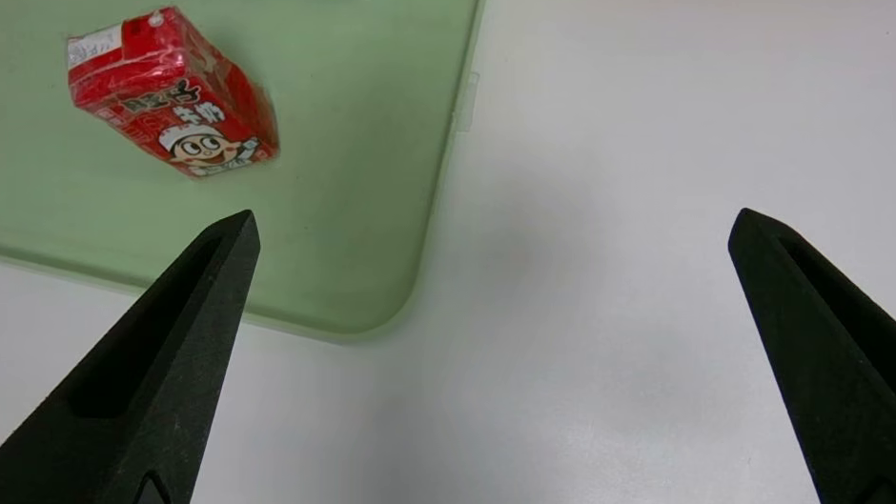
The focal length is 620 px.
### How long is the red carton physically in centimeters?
About 8.5cm

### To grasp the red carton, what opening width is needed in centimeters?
About 5.2cm

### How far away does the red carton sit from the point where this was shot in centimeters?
About 22.8cm

